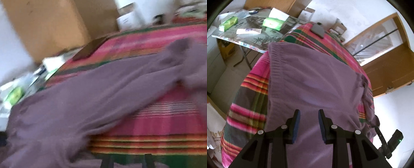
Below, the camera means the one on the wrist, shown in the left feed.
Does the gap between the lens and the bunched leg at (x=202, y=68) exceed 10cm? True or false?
True
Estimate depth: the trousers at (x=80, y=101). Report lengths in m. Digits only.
0.332
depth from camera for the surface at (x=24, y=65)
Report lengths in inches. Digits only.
64.7
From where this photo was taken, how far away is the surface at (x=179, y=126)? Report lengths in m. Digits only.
0.207
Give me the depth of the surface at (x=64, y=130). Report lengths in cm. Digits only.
27.6
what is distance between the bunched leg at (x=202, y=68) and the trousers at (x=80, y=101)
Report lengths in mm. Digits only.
228
